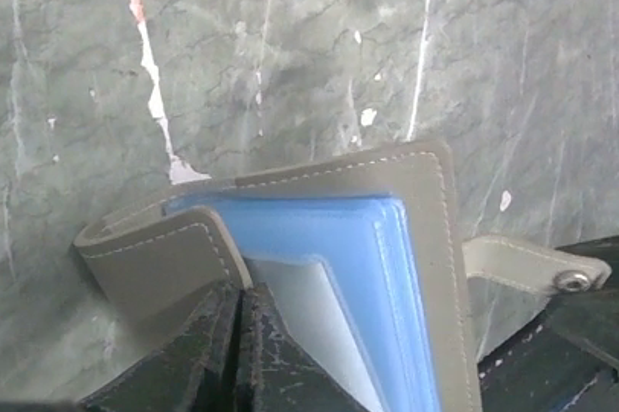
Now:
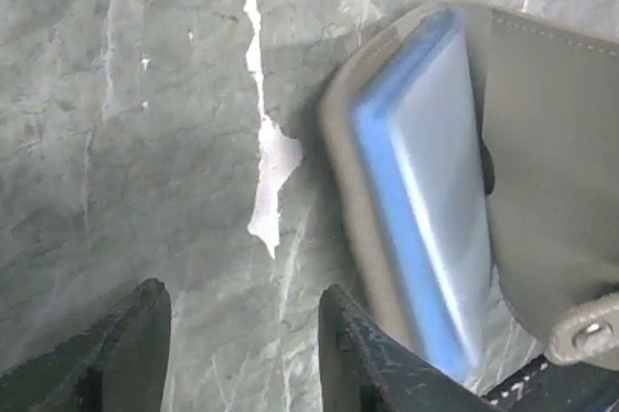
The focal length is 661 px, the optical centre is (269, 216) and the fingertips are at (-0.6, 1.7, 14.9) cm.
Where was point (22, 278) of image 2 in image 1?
out of view
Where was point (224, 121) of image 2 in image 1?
[135, 165]
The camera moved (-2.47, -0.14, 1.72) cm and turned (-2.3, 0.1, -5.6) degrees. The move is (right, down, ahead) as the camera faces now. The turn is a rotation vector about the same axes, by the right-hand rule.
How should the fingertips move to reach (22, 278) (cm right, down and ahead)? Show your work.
Same point in image 1: out of view, so can't triangulate
Depth by eye ≈ 14.3 cm
Right of the camera = (x - centre x) · depth / focal length = (22 - 269) · 14.3 / 661 = -5.3 cm
Down from the camera = (y - centre y) · depth / focal length = (278 - 216) · 14.3 / 661 = 1.3 cm
Offset = (right, down, depth) - fingertips = (-5.3, 1.3, 14.3) - (-0.6, 1.7, 14.9) = (-4.7, -0.4, -0.6) cm
Is that point where the fingertips would close? maybe
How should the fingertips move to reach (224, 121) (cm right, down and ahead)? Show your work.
Same point in image 1: (135, 165)
Lens distortion: small
Corrected for the turn = (135, 165) rotated by (2.3, -0.1, 5.6) degrees = (140, 125)
Shift in x = 140 - 224 = -84 px
Pixels from centre = 140 - 269 = -129 px
Depth = (focal length · move right - pixels from centre · move ahead) / shift = (661 · (-2.47) - (-129) · 1.72) / (-84) = (-1632.67 - (-221.88)) / (-84) = -1410.79 / (-84) = 16.8 cm
Right of the camera = (x - centre x) · depth / focal length = (224 - 269) · 16.8 / 661 = -1.1 cm
Down from the camera = (y - centre y) · depth / focal length = (121 - 216) · 16.8 / 661 = -2.4 cm
Offset = (right, down, depth) - fingertips = (-1.1, -2.4, 16.8) - (-0.6, 1.7, 14.9) = (-0.5, -4.1, 1.9) cm
Is that point where the fingertips would close? no
